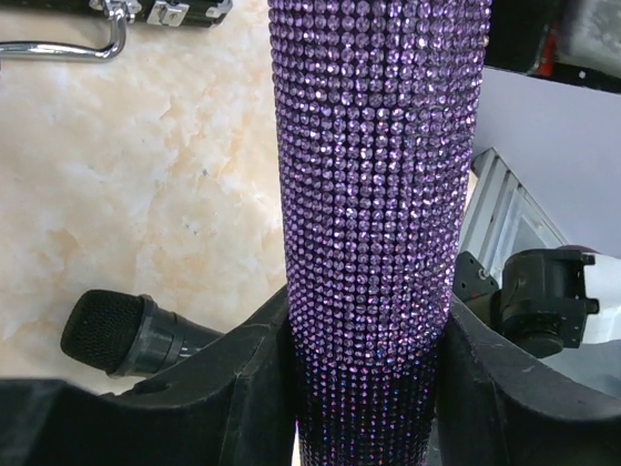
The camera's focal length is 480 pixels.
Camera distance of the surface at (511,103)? Roughly 63 cm.
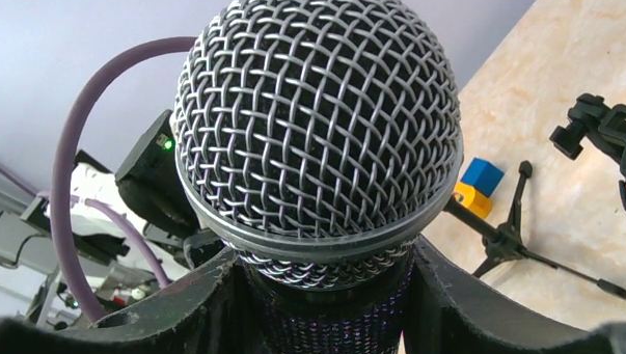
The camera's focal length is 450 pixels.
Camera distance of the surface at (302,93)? Roughly 7 cm.
